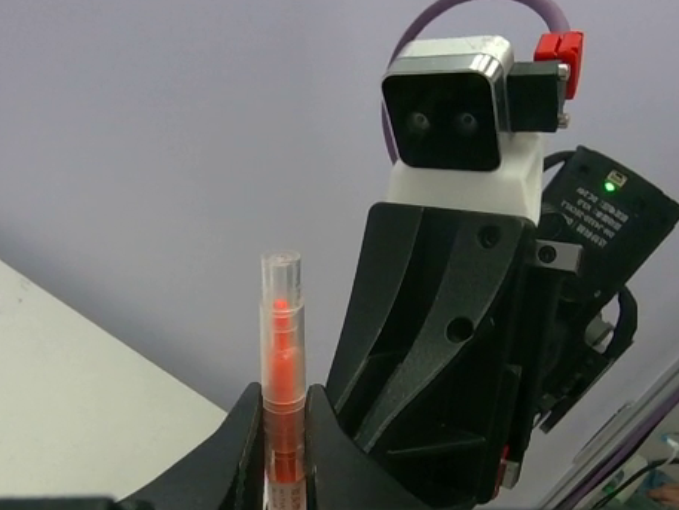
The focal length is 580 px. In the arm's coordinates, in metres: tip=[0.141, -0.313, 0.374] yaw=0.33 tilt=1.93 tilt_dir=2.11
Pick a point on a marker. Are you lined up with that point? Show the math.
Marker: at (283, 400)
Spot straight below the gripper: below the image
Error right in the image ≈ -0.006 m
Error up in the image ≈ -0.013 m, ignoring height (the point only appears above the landing spot because of the viewpoint)
Image right, in the arm's axes = (cos(yaw), sin(yaw)) = (cos(0.33), sin(0.33)) = (0.946, 0.324)
Image up, in the arm's axes = (-sin(yaw), cos(yaw)) = (-0.324, 0.946)
Move = error right × image right + error up × image up = -0.006 × (0.946, 0.324) + (-0.013) × (-0.324, 0.946) = (-0.001, -0.014) m
Goal = tip + move = (0.141, -0.313) + (-0.001, -0.014) = (0.140, -0.327) m
Length of the move = √((-0.001)² + (-0.014)²) = 0.014 m
Lined up (within 0.02 m)? 0.014 < 0.02, so yes
